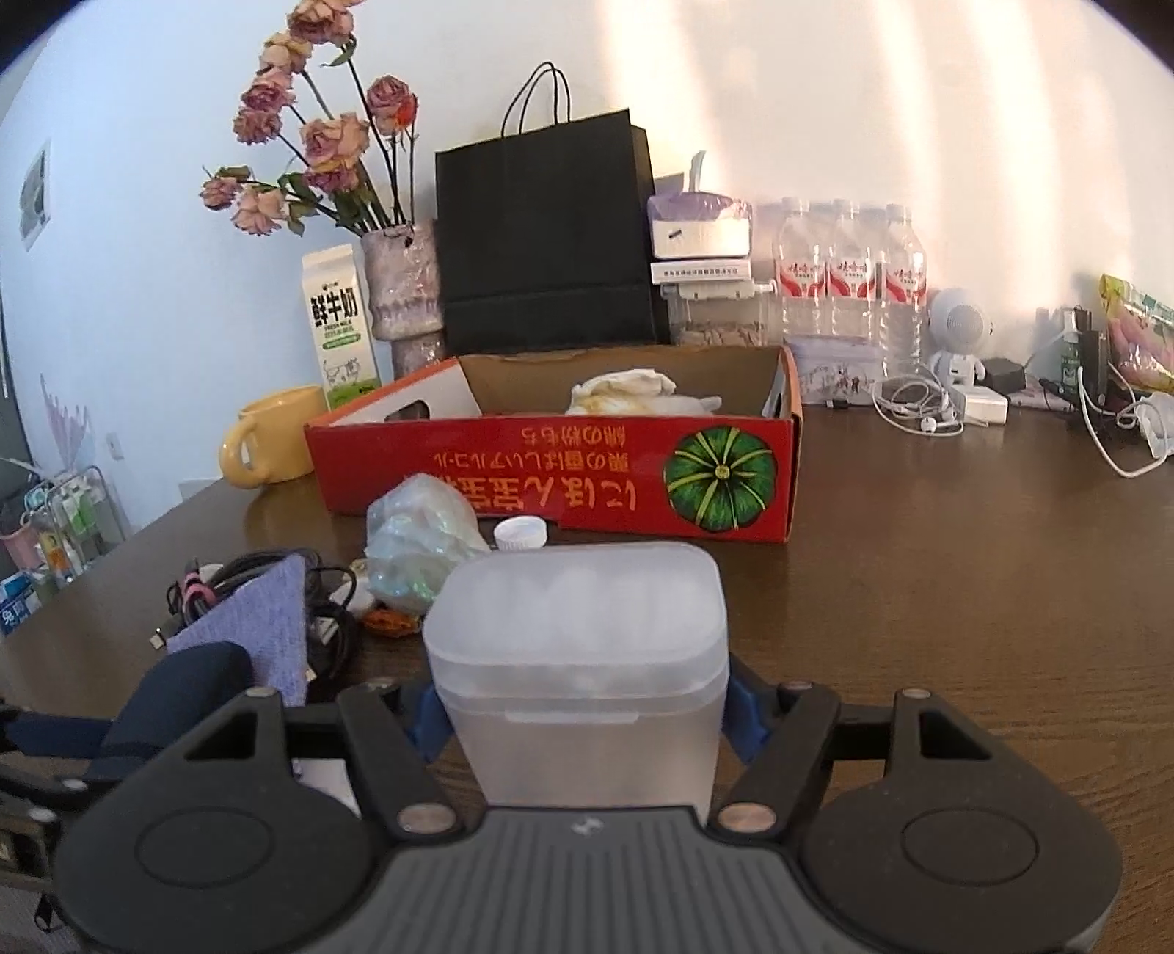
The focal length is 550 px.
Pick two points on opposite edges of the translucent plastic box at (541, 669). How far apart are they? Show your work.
Real span: about 5.6 cm
Opposite edges: (430, 662), (727, 683)
Apparent span = sqrt((727 - 430)^2 + (683 - 662)^2) = 298 px
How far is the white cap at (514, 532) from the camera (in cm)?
32.8
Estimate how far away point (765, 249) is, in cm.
56.2
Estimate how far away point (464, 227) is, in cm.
56.4
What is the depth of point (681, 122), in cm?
52.8
